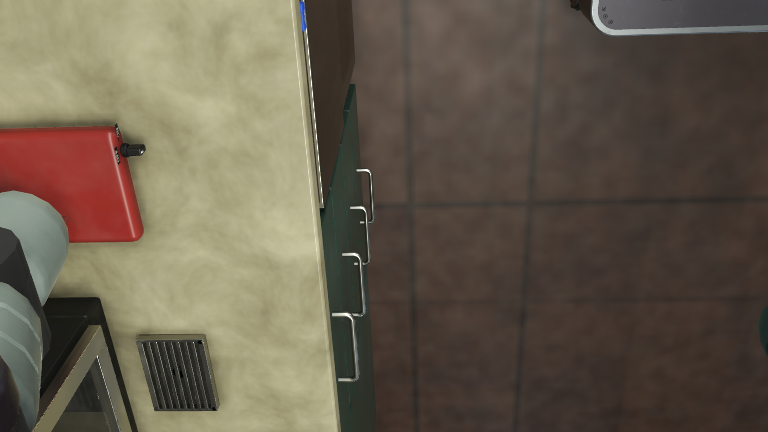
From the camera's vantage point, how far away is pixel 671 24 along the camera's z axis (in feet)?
4.58

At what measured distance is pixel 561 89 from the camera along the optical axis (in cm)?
175.4

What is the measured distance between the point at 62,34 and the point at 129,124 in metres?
0.13

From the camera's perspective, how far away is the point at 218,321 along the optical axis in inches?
39.92

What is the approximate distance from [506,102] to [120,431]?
1193 millimetres

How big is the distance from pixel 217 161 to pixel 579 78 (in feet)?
3.71

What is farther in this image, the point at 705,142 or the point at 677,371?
the point at 677,371

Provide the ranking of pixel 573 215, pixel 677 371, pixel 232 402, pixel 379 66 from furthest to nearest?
pixel 677 371, pixel 573 215, pixel 379 66, pixel 232 402

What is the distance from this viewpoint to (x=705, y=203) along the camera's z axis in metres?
1.89

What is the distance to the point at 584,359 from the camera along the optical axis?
7.099 feet

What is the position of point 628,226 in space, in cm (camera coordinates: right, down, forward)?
(67.6, 2.9, 193.4)

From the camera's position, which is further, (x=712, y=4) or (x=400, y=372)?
(x=400, y=372)

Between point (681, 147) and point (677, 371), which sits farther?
point (677, 371)

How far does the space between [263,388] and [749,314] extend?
1.60 meters

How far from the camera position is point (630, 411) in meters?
2.26

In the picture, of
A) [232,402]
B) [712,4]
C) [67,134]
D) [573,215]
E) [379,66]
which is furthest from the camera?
[573,215]

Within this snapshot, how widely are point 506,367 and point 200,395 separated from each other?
4.298 ft

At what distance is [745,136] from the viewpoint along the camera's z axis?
1796 millimetres

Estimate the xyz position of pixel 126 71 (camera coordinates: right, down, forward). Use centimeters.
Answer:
(-30.8, -17.3, 83.8)

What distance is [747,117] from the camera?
69.74 inches

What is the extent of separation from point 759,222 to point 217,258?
1576 mm

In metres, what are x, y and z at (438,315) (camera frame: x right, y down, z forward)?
(0.164, 0.299, 2.104)

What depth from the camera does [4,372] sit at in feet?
0.42
